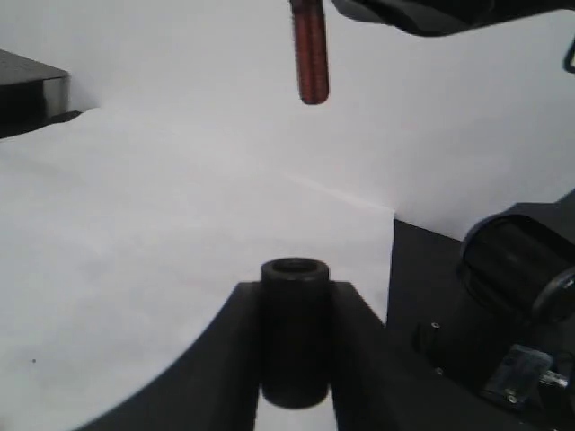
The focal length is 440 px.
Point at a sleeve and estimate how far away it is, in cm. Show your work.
Pixel: (295, 337)
Endpoints: (296, 258), (296, 409)
Span in the image = 409 - 258 = 151 px
Real span ≈ 3.5 cm
Distance = focal length * real span / span in the image = 440 * 3.5 / 151 = 10.2 cm
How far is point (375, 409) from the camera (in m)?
0.064
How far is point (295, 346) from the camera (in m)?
0.101
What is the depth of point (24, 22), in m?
0.796
